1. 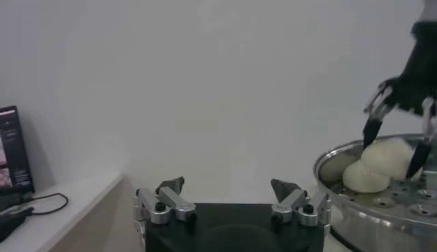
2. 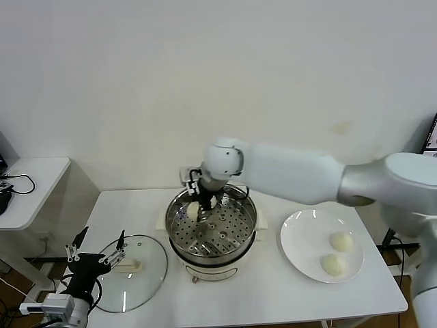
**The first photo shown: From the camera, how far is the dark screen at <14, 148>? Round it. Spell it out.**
Sixty-three centimetres

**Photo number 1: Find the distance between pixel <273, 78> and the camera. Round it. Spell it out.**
Sixty-two centimetres

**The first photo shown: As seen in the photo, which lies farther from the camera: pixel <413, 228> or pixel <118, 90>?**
Pixel <118, 90>

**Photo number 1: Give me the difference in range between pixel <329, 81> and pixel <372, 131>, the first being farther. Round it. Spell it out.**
Twenty-seven centimetres

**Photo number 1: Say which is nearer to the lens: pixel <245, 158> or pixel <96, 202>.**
Pixel <96, 202>

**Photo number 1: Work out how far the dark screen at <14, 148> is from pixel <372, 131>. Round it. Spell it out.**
Eighty-six centimetres

